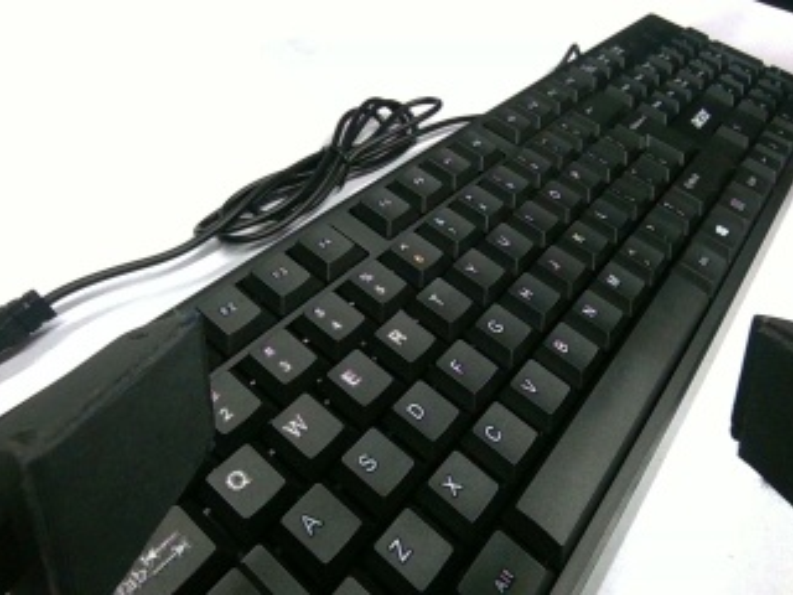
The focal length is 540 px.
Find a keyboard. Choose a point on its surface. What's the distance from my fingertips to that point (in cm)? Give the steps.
Where the fingertips would meet: pixel (472, 328), depth: about 11.2 cm
Keyboard: pixel (462, 338), depth: about 16.2 cm
Forward = object depth - fingertip depth = 16.2 - 11.2 = 5.0 cm
Right of the fingertips: about 0.2 cm
Down from the fingertips: about 0.6 cm
Total distance = sqrt(forward^2 + right^2 + down^2) = sqrt(5.0^2 + 0.2^2 + 0.6^2) = 5.0 cm
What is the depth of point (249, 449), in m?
0.127
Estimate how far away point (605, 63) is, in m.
0.294
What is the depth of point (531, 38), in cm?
34.9
